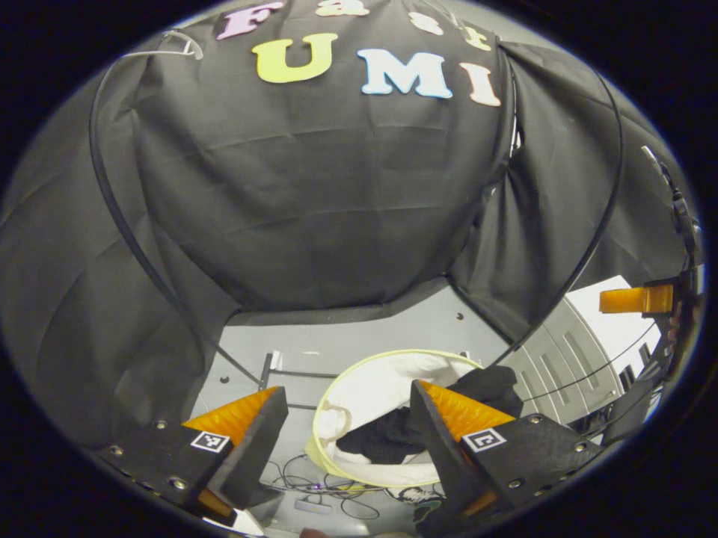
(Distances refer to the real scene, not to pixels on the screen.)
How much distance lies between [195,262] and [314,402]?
752mm

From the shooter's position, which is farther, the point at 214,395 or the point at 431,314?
the point at 431,314

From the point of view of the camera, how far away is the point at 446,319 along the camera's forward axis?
3.230ft

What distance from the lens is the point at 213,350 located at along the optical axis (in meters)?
0.81

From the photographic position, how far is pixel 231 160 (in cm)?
65.1

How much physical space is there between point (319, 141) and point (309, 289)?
2.175 ft

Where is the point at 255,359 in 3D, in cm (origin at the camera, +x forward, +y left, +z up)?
(81.6, 40.5, -40.4)

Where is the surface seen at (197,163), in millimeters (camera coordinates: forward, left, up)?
(610, 551, 422)

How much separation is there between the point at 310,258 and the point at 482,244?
80.3 centimetres

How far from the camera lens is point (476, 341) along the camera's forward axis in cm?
87.9

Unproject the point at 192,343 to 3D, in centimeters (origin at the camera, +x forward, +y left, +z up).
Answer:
(71.9, 64.2, -32.8)

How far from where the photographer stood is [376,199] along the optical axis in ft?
2.76

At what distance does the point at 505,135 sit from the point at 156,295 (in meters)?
1.68

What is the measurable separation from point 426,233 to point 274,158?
0.68 m

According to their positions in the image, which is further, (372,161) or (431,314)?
(431,314)

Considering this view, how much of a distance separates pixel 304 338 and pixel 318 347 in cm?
8.1

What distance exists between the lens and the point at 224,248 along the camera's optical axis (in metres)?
0.80

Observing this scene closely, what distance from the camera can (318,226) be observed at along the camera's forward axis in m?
0.85

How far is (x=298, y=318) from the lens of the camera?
997 mm

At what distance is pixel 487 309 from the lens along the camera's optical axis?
1020 millimetres
